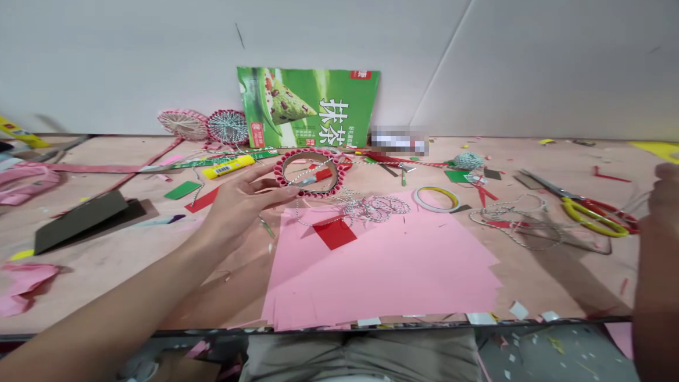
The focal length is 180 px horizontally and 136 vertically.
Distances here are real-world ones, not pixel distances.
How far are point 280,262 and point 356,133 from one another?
44.8 cm

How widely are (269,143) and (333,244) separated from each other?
1.322ft

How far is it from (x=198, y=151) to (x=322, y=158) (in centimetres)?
43.1

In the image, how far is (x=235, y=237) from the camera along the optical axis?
0.21 metres

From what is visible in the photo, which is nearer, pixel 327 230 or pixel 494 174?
pixel 327 230

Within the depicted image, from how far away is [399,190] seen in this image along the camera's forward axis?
1.374 feet

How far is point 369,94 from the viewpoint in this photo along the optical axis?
1.456ft

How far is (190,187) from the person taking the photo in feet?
1.29

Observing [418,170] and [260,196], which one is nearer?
[260,196]

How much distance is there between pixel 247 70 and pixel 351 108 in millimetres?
256

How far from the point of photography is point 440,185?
44.3 cm

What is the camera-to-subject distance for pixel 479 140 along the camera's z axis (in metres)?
0.64

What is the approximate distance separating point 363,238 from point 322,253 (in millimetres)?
76

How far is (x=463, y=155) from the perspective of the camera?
0.48 meters

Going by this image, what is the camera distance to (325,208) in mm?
367

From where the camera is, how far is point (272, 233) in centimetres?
31.9

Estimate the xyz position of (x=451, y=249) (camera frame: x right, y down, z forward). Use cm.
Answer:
(18.7, 12.8, 31.6)

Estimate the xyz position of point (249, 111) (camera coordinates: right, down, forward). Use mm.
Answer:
(-225, -262, 444)

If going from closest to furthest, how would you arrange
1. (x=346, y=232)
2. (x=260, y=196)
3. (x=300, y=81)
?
(x=260, y=196) < (x=346, y=232) < (x=300, y=81)

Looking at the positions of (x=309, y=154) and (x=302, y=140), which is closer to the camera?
(x=309, y=154)

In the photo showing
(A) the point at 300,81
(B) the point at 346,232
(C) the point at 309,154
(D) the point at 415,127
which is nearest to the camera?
(C) the point at 309,154

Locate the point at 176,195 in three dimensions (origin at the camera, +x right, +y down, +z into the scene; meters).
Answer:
(-0.342, 0.012, 0.377)

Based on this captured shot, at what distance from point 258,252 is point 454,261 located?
12.20 inches
